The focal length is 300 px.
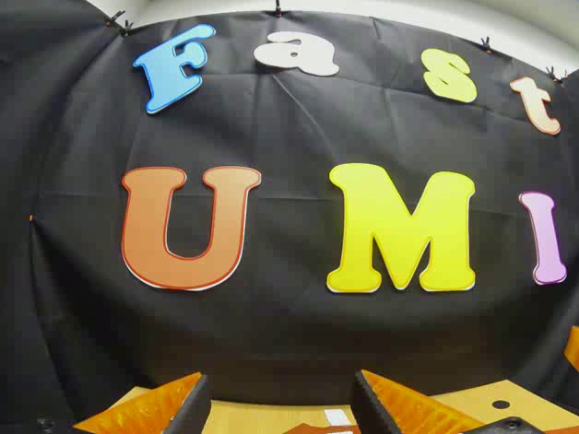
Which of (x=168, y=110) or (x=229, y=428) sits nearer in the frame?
(x=229, y=428)

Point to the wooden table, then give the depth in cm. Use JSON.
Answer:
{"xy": [251, 420], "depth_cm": 47.6}

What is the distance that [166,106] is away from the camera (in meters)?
0.625

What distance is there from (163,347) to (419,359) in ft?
1.834

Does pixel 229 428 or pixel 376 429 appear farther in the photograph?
pixel 229 428

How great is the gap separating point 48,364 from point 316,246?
733mm

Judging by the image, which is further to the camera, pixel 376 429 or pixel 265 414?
pixel 265 414

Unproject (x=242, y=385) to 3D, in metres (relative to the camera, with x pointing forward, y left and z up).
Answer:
(0.530, 0.103, -0.408)

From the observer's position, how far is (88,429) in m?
0.056

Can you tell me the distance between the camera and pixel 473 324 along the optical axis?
1.708 feet

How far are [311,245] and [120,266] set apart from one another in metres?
0.401

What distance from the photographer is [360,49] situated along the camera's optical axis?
693 millimetres

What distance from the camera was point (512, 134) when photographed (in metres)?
0.604

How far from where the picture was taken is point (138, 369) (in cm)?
52.7

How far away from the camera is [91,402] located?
0.477m

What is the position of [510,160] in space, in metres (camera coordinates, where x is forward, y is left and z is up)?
(0.587, -0.559, 0.187)

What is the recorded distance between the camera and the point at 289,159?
0.602m

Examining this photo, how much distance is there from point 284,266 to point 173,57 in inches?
27.10
